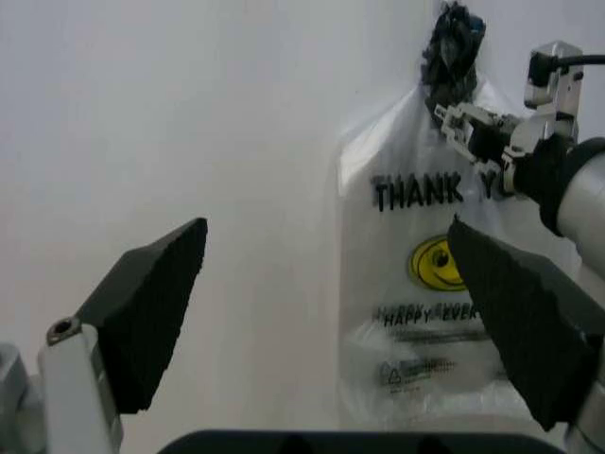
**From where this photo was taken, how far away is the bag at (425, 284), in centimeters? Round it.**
46 centimeters

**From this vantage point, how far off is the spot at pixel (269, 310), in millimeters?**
476 millimeters

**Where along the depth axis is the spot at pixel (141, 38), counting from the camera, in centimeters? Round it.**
41 centimeters

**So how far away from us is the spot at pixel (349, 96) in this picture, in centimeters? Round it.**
44 centimeters

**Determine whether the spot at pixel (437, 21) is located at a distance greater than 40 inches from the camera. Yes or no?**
no

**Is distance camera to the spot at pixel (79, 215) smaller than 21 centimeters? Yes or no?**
no

